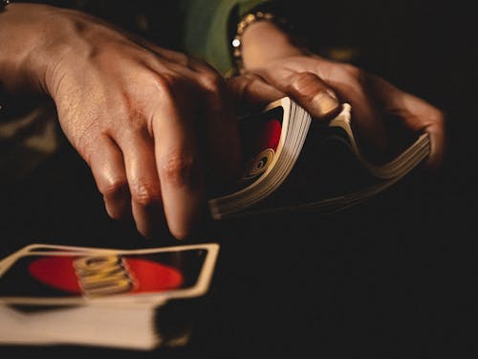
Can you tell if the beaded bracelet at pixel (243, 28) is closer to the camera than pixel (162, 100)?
No
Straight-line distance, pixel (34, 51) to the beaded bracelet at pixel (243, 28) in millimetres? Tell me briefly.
Roughly 174 mm.
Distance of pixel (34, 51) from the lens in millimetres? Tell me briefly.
About 302 mm from the camera.
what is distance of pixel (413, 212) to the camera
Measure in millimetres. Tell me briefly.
315 mm from the camera.
